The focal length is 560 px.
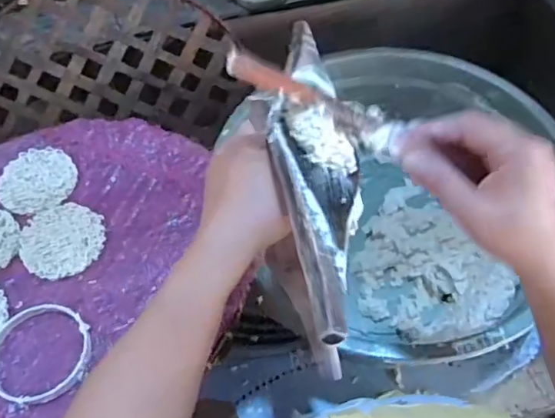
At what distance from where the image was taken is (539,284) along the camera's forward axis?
353 mm

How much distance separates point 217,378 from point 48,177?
0.302 m

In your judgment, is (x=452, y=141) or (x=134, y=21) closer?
(x=452, y=141)

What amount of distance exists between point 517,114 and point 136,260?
493 mm

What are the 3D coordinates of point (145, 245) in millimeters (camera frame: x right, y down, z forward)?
(-131, 37, 557)

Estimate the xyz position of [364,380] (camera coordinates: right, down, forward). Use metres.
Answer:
(0.106, 0.208, 0.671)

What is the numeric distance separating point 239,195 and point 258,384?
1.245ft

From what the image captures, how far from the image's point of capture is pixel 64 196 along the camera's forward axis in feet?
1.922

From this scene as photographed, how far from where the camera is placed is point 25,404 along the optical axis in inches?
18.68

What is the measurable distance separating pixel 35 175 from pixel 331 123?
1.265ft

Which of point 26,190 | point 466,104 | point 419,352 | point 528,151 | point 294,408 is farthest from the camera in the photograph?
point 466,104

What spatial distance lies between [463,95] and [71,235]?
20.20 inches

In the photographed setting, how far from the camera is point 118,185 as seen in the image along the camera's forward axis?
59.3cm

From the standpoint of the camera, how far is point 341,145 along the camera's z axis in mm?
356

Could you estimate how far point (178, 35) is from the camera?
769mm

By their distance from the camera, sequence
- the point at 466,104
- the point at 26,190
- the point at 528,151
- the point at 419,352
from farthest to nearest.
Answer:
the point at 466,104 → the point at 26,190 → the point at 419,352 → the point at 528,151

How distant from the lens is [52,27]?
2.430 ft

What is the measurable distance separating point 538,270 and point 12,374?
1.431 feet

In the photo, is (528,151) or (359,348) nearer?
(528,151)

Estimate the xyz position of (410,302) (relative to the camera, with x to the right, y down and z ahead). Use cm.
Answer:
(17.2, 12.1, 71.7)

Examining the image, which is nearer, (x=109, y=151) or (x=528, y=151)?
(x=528, y=151)

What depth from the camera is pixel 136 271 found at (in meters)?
0.542

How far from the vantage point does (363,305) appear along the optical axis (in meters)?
0.719
